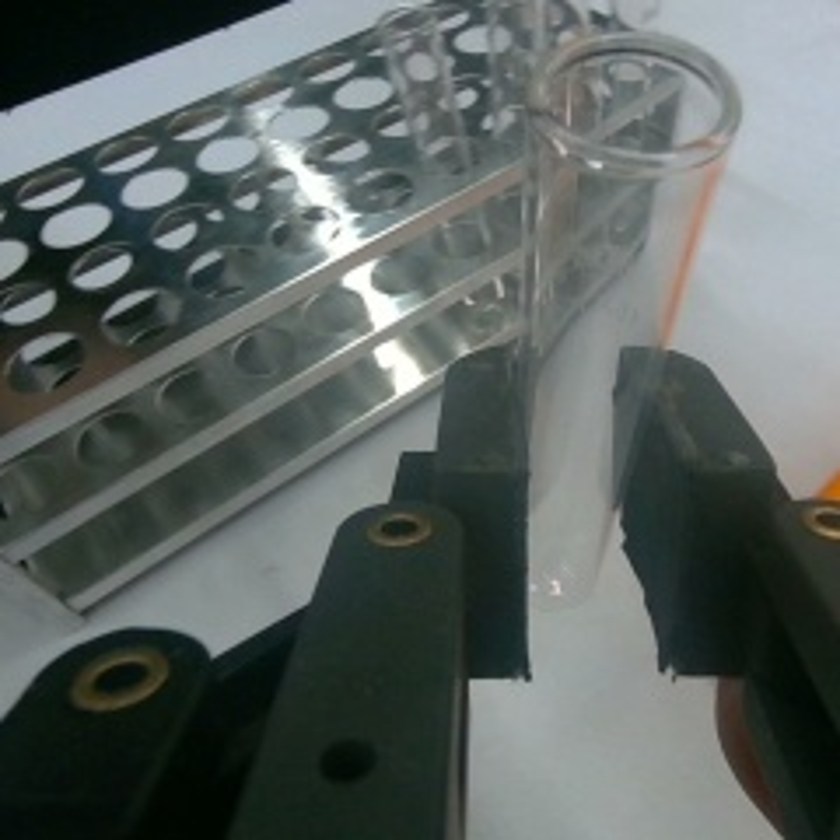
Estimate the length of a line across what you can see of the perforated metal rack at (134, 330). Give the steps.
True size: about 11.8 cm
Edge pixels: (125, 134), (275, 485)
Size in pixels = sqrt((275 - 125)^2 + (485 - 134)^2) = 382 px
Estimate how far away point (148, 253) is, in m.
0.197
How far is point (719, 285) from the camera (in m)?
0.276
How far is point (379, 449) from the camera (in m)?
0.243
